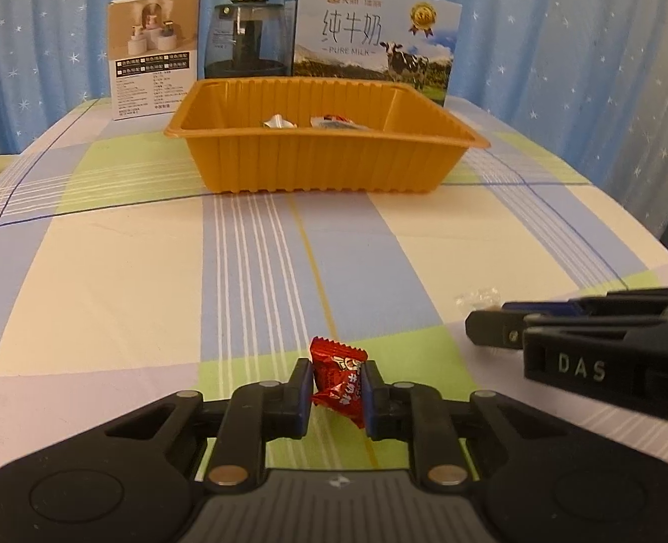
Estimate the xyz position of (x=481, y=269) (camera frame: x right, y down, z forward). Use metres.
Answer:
(0.114, -0.002, 0.274)

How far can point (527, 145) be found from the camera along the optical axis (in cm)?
52.8

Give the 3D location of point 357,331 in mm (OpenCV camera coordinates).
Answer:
(14, 35, 217)

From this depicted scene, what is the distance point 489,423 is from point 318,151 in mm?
250

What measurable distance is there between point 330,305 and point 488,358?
0.10 metres

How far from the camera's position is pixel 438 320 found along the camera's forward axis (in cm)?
22.9

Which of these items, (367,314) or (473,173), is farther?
(473,173)

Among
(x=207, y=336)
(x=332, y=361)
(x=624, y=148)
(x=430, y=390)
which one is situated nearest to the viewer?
(x=430, y=390)

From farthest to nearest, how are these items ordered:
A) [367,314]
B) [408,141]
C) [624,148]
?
[624,148], [408,141], [367,314]

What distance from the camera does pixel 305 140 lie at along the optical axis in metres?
0.27

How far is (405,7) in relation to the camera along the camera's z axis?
467 mm

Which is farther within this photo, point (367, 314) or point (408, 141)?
point (408, 141)

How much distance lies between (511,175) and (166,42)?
1.622ft

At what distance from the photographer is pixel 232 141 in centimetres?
26.0

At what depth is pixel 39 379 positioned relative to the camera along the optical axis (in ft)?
0.52

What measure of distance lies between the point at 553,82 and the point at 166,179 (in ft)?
2.84

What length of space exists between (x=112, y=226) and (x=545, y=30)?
92.1 centimetres

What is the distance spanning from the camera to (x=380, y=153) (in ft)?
0.97

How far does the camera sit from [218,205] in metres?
0.30

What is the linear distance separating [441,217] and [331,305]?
0.15m

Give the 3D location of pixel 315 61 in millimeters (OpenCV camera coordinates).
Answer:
(-28, -313, 495)

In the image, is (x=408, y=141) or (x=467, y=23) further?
(x=467, y=23)

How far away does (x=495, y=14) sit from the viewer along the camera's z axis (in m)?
0.63
